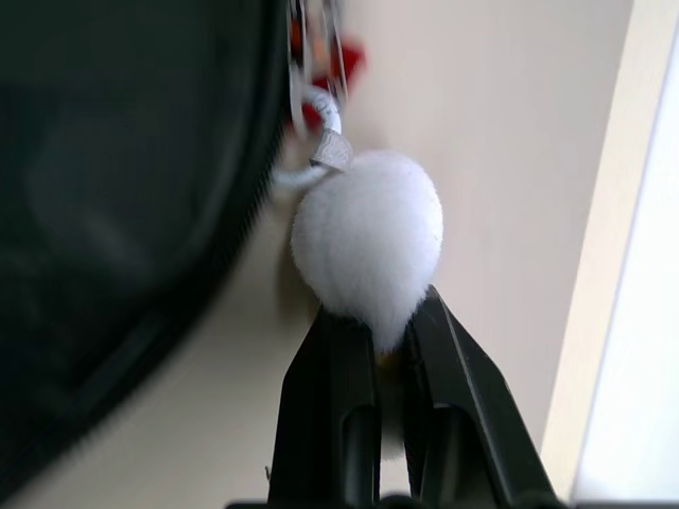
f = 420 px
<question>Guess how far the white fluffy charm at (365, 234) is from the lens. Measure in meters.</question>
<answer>~0.070 meters</answer>
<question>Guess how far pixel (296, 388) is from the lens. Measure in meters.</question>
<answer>~0.065 meters</answer>
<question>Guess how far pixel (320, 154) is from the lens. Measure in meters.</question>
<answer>~0.081 meters</answer>
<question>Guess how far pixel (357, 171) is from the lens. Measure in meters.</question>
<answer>~0.077 meters</answer>
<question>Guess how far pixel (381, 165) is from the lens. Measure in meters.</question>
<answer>~0.079 meters</answer>
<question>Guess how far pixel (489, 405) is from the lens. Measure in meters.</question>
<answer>~0.062 meters</answer>
